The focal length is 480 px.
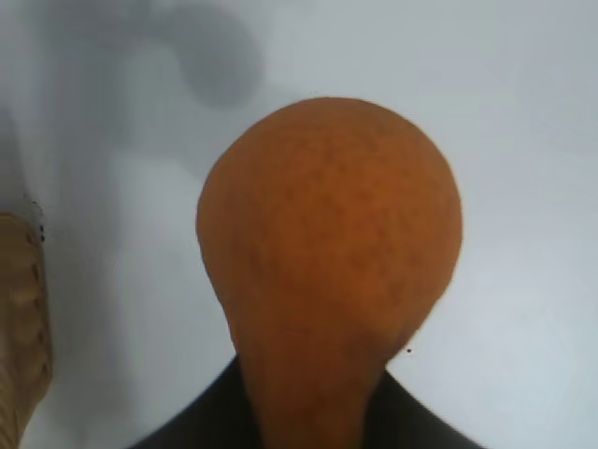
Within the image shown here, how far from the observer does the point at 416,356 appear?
0.314m

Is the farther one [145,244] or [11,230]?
[145,244]

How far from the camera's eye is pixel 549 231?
30.5 cm

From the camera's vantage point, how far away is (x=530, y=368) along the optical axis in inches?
12.15

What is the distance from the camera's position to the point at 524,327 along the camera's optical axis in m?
0.308

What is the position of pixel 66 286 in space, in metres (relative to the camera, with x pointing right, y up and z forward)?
(-0.162, -0.050, 0.333)

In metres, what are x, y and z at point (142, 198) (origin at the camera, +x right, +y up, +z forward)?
(-0.108, 0.010, 0.327)

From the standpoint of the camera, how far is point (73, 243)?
332mm

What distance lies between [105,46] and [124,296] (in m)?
0.170

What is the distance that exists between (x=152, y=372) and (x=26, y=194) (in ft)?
0.490

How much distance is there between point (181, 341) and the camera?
0.328 m

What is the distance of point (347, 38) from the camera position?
311 millimetres

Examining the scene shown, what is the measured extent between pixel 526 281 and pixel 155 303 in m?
0.244

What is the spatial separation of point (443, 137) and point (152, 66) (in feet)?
0.647

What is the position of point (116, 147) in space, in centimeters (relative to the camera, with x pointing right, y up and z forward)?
(-12.6, 4.5, 32.7)

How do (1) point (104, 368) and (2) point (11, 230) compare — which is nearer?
(2) point (11, 230)

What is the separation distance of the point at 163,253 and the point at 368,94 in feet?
0.569

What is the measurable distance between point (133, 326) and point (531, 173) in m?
0.281

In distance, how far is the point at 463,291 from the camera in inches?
12.23

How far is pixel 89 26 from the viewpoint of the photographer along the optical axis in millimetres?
326
